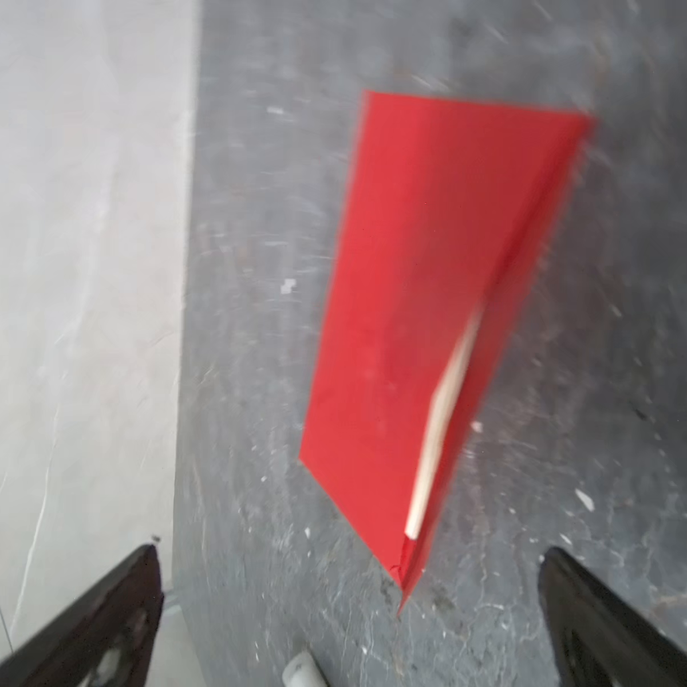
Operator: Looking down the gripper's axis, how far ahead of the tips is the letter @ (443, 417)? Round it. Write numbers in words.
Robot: Eight centimetres
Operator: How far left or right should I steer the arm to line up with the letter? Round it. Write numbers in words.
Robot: Right by four centimetres
